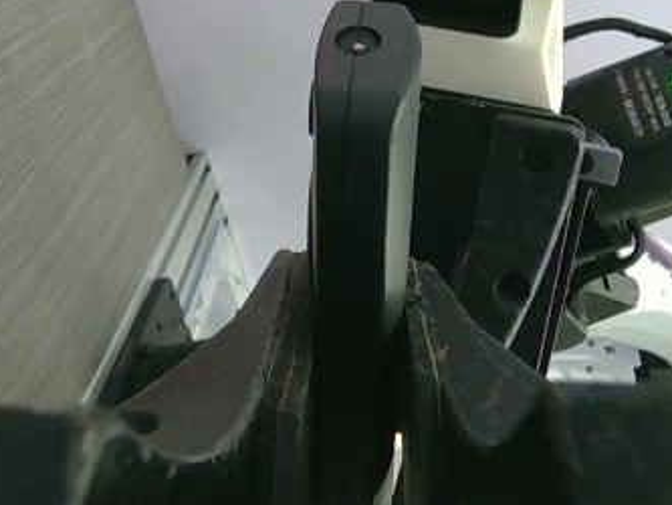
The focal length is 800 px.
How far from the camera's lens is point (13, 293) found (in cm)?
39.6

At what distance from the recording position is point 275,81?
73.0 cm

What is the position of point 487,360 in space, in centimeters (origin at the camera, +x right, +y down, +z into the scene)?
(1.8, 1.2, 9.3)

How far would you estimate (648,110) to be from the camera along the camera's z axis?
262 millimetres

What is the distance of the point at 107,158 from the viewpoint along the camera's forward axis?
0.536 metres

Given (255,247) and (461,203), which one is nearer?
(461,203)

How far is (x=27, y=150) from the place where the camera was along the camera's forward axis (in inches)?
16.90

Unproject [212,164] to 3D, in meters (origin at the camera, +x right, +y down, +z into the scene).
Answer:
(-0.119, -0.086, 0.774)

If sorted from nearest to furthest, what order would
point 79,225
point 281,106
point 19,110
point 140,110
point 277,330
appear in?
point 277,330 → point 19,110 → point 79,225 → point 140,110 → point 281,106

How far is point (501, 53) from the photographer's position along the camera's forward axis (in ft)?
0.703

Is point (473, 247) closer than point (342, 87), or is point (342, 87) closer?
point (342, 87)

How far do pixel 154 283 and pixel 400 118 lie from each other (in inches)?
19.79

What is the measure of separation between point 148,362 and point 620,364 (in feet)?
0.972

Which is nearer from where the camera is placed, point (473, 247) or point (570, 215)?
point (473, 247)

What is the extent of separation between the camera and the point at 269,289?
0.121 m

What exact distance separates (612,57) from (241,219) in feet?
1.286

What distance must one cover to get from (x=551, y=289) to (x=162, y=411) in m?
0.157

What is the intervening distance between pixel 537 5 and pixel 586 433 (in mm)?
190

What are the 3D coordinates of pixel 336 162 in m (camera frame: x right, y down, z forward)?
(0.000, -0.011, 0.093)

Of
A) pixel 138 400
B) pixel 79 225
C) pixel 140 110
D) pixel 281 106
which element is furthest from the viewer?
pixel 281 106

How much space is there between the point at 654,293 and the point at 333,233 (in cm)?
34.4

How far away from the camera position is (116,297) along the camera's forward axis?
0.512m

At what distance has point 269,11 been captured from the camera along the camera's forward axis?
696mm
